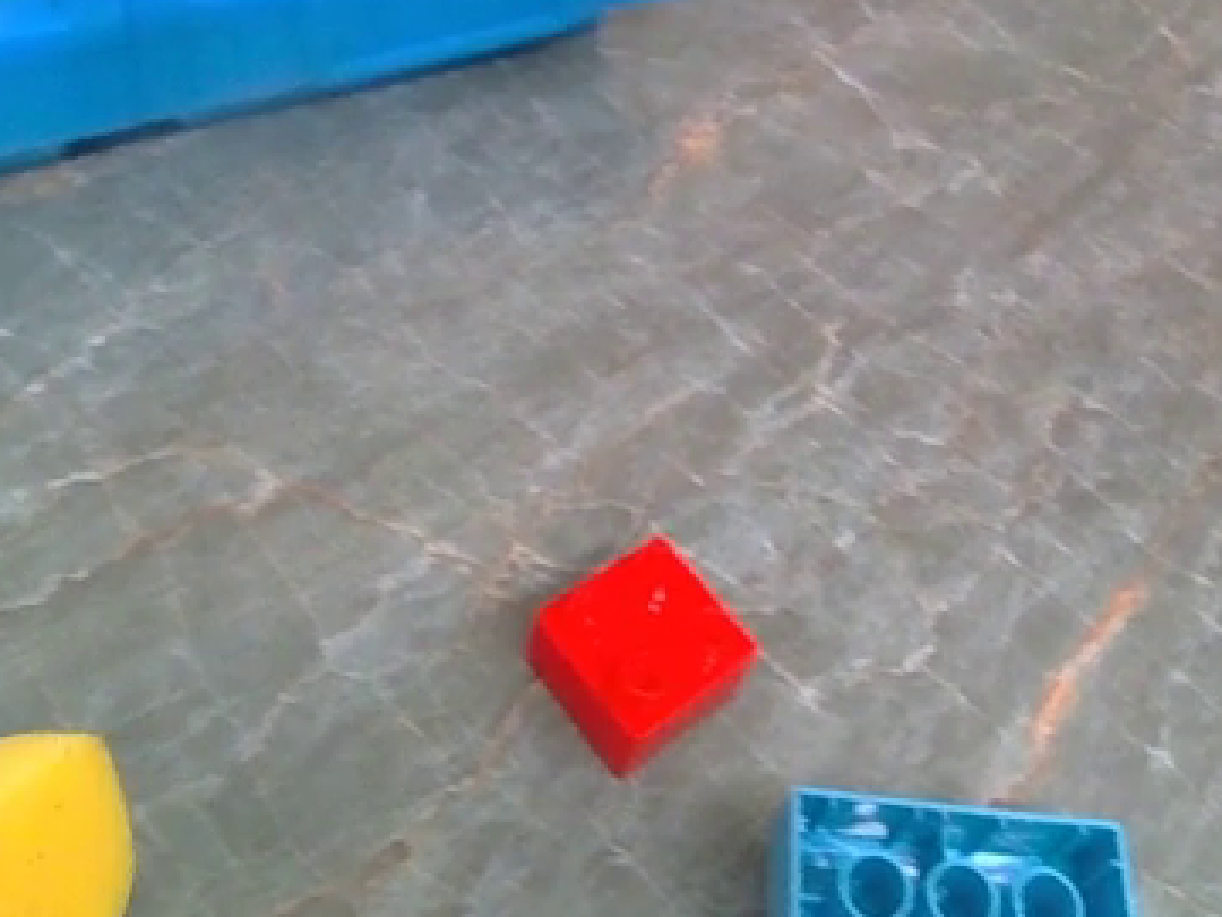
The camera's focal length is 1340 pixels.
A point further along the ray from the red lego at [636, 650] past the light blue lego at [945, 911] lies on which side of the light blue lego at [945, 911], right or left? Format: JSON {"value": "right"}
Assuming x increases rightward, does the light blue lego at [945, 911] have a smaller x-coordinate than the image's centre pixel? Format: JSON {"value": "no"}
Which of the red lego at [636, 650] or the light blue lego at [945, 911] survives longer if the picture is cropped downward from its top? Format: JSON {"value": "the light blue lego"}
